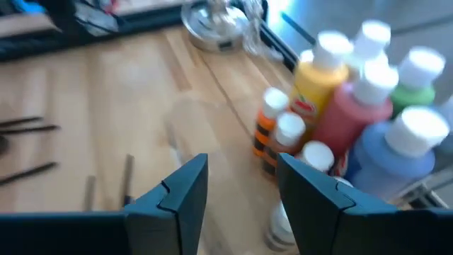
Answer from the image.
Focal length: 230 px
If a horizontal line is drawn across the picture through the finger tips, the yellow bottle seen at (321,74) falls above it.
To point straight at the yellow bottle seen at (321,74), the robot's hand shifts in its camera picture up.
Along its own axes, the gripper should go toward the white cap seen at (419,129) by 4.5 in right and 0.1 in up.
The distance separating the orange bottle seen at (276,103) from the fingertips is 5.9 in.
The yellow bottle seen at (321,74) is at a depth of 8.5 in.
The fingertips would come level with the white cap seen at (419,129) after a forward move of 1.6 in.
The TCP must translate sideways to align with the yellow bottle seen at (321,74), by 3.2 in right.
